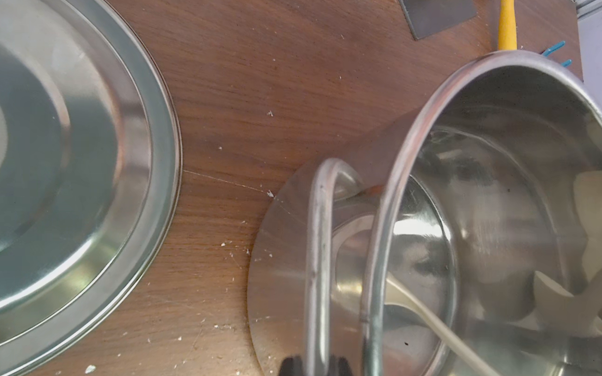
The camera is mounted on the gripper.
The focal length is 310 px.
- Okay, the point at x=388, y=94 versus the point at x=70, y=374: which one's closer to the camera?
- The point at x=70, y=374.
